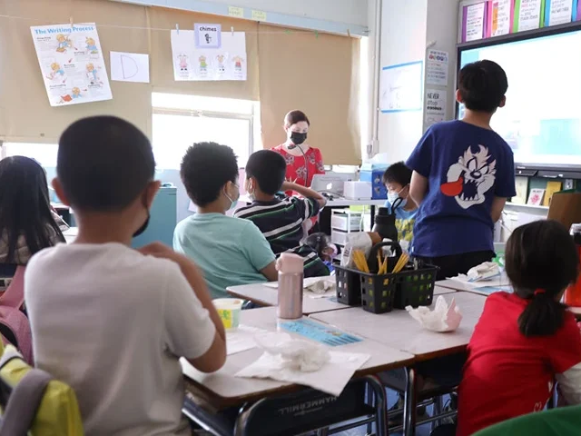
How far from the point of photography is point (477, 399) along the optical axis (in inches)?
51.7

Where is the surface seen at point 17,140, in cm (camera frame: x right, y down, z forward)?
(-199, -57, 442)

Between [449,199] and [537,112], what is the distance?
8.08 ft

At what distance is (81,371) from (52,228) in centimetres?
92

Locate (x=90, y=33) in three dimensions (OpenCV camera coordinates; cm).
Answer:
(-151, -139, 454)

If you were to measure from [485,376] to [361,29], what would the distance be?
481 centimetres

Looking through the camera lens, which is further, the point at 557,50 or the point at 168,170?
the point at 168,170

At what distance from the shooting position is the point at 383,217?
7.50ft

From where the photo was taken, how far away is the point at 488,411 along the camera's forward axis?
130 cm

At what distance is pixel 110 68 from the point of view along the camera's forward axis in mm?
4651

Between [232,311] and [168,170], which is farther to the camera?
[168,170]

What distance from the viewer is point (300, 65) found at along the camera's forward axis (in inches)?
212

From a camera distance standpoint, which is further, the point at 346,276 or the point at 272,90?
the point at 272,90

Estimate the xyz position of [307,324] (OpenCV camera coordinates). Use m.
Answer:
(0.04, 0.28, 1.53)

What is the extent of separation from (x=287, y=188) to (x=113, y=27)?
2.37 metres

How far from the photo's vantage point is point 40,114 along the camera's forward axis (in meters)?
4.46

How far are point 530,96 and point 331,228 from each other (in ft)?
6.59

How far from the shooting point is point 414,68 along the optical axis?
5065 millimetres

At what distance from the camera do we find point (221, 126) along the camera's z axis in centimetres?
539

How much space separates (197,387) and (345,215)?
401 centimetres

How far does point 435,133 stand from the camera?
2.09 metres

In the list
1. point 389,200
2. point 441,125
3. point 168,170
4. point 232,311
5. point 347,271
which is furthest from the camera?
point 168,170

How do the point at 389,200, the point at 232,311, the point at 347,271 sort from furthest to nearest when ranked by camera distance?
the point at 389,200 > the point at 347,271 > the point at 232,311
